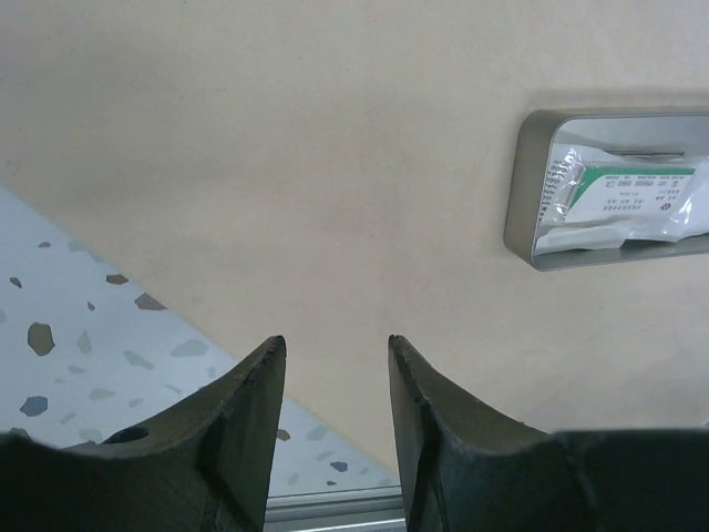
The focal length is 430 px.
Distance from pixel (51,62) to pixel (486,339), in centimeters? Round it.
I get 28 centimeters.
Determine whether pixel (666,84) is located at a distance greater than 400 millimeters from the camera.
no
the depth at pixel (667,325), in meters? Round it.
I'd estimate 0.34 meters.
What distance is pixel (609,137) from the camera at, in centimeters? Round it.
Around 26 centimeters.
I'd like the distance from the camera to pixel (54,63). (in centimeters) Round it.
Close to 18 centimeters.
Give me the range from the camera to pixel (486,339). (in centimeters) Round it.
30 centimeters or so.
